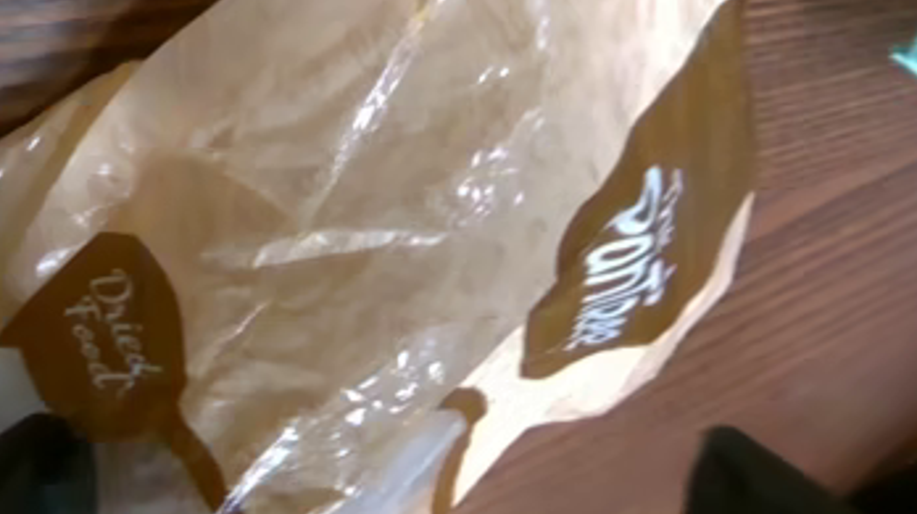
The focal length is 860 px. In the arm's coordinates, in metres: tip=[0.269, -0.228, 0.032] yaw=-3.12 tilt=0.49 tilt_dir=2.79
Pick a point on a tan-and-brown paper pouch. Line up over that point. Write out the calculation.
Tan-and-brown paper pouch: pixel (343, 249)
Going straight down, the gripper lands at: (328, 377)
Error right in the picture ~ 0.004 m
Error up in the picture ~ 0.015 m
Picture right, in the arm's axes = (cos(yaw), sin(yaw)) = (cos(-3.12), sin(-3.12)) = (-1.000, -0.022)
Picture up, in the arm's axes = (-sin(yaw), cos(yaw)) = (0.022, -1.000)
Move = error right * picture right + error up * picture up = 0.004 * (-1.000, -0.022) + 0.015 * (0.022, -1.000) = (-0.004, -0.015) m
Goal = tip + move = (0.269, -0.228) + (-0.004, -0.015) = (0.265, -0.243) m
Distance to move = sqrt((-0.004)**2 + (-0.015)**2) = 0.016 m
Lined up to begin with (within 0.02 m)? 0.016 < 0.02, so yes
